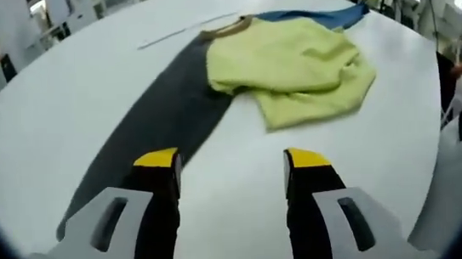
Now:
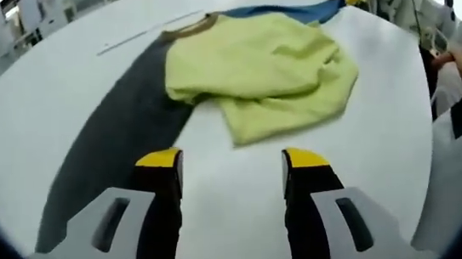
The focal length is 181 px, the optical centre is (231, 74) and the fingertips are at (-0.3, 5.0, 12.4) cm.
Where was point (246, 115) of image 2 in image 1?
[278, 106]
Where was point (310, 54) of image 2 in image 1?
[334, 57]
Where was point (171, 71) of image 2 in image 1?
[212, 66]
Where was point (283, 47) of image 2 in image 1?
[311, 49]
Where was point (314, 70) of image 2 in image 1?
[336, 71]
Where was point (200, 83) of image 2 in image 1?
[238, 77]
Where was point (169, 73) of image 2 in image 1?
[211, 68]
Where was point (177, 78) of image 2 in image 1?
[218, 72]
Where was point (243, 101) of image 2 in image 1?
[276, 94]
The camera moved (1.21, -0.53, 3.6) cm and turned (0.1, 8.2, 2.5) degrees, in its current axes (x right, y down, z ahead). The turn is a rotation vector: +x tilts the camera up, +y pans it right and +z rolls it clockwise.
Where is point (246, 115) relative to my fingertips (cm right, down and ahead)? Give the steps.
Same point in image 1: (278, 106)
Lens distortion: small
Without the rotation = (278, 106) rotated by (-0.1, -8.2, -2.5) degrees = (252, 104)
Disparity in y = 104 − 115 = -11 px
Pixels from centre = 104 − 74 = 30 px
Depth = (focal length × move down − pixels from centre × move ahead) / disparity = (181 × (-0.53) − 30 × 3.6) / (-11) = (-95.93 − 108) / (-11) = -203.93 / (-11) = 18.5 cm
Right of the camera = (x − centre x) × depth / focal length = (246 − 231) × 18.5 / 181 = 1.5 cm
Down from the camera = (y − centre y) × depth / focal length = (115 − 74) × 18.5 / 181 = 4.2 cm
Offset = (right, down, depth) − fingertips = (1.5, 4.2, 18.5) − (-0.3, 5.0, 12.4) = (1.8, -0.8, 6.1) cm
If I closed now, would that point be between the fingertips? no
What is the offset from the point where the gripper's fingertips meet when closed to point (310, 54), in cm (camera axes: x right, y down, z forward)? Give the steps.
Same point in image 1: (334, 57)
Lens distortion: too large to triangulate
Depth ≈ 25.2 cm
Right of the camera ≈ 12.0 cm
Down from the camera ≈ -3.0 cm
Offset = (right, down, depth) − fingertips = (12.0, -3.0, 25.2) − (-0.3, 5.0, 12.4) = (12.3, -8.0, 12.8) cm
If I closed now, would that point be between the fingertips? no
